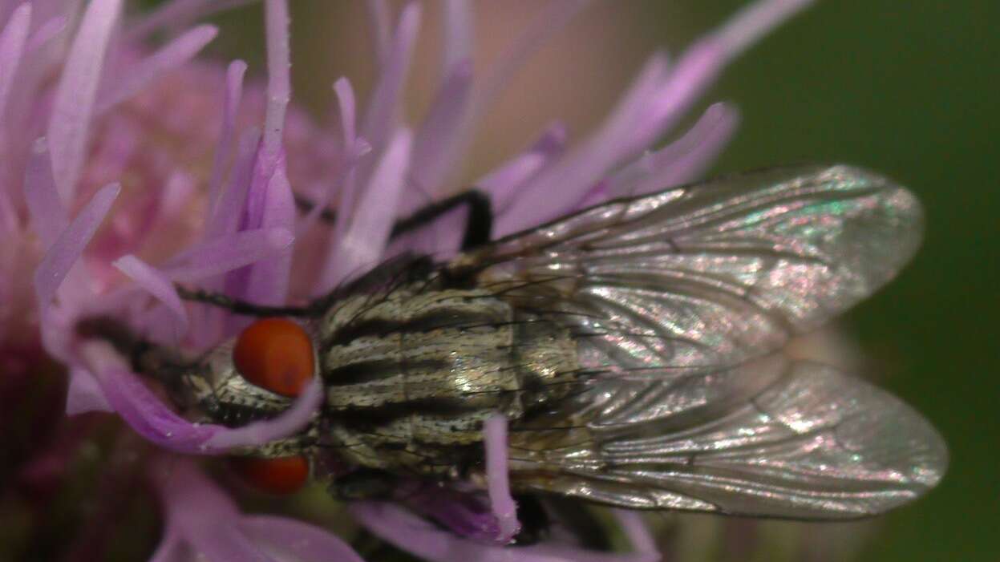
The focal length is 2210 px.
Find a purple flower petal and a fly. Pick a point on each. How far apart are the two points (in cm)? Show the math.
Purple flower petal: at (456, 546), depth: about 2.6 cm
Fly: at (593, 357), depth: about 2.7 cm
Offset in the image plane: about 0.3 cm
Depth offset = 2.7 - 2.6 = 0.1 cm
Straight-line distance = sqrt(offset in the image plane^2 + depth offset^2) = sqrt(0.3^2 + 0.1^2) = 0.3 cm
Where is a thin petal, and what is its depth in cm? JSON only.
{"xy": [172, 422], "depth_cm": 2.5}
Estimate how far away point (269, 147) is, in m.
0.025
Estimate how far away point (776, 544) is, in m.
0.034
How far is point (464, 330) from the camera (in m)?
0.026
